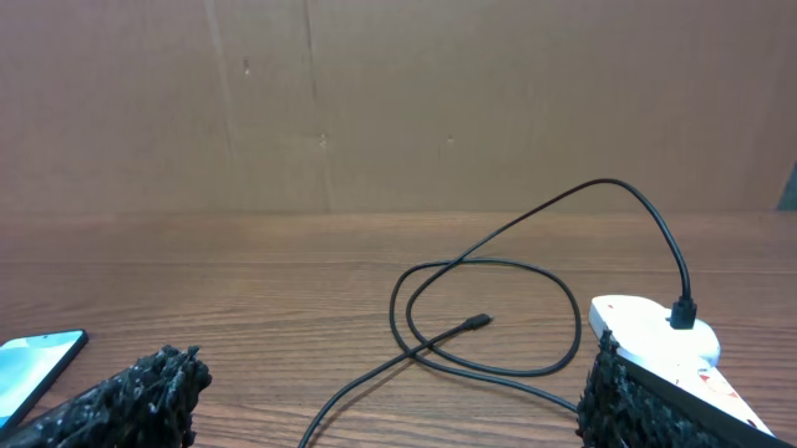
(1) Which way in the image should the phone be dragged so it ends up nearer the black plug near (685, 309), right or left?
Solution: Right
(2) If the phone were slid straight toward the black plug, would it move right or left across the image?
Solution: Right
